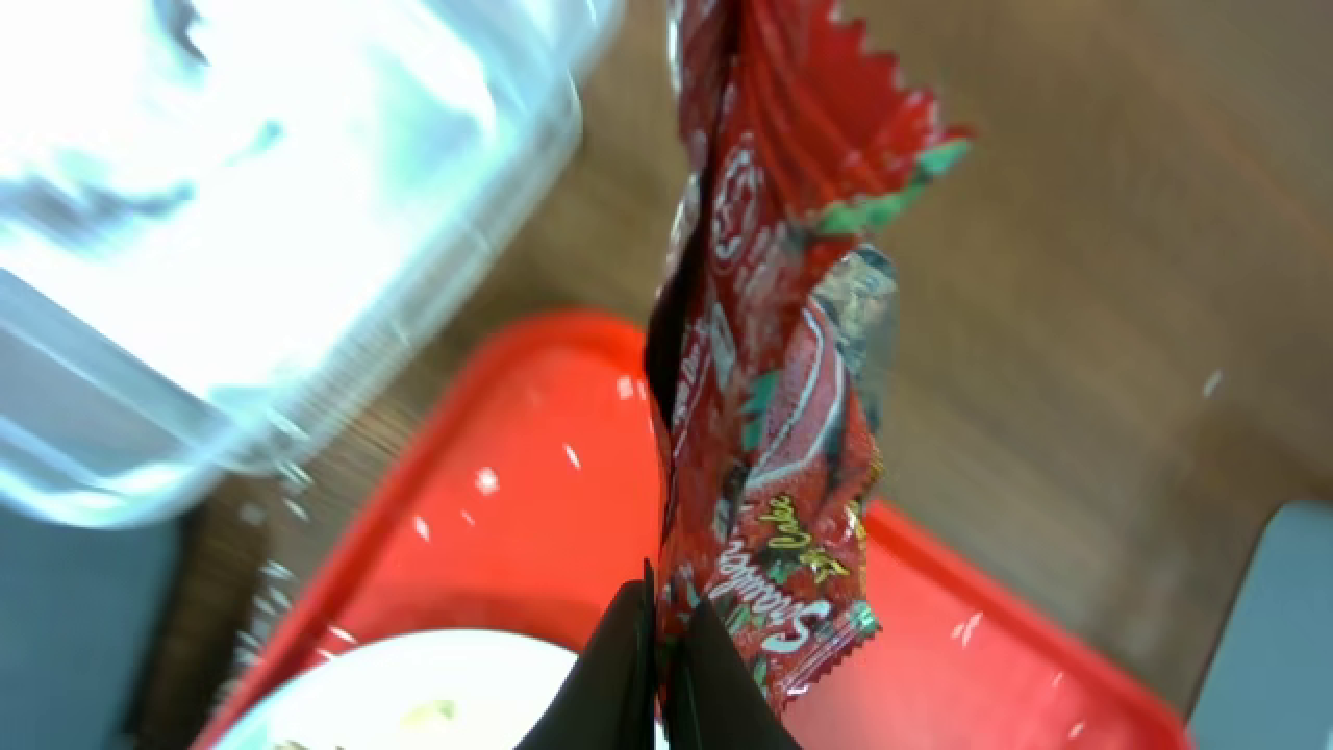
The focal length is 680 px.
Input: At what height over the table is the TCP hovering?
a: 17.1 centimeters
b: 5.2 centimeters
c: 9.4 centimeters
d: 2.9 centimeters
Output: a
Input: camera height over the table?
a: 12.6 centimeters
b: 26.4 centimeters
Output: b
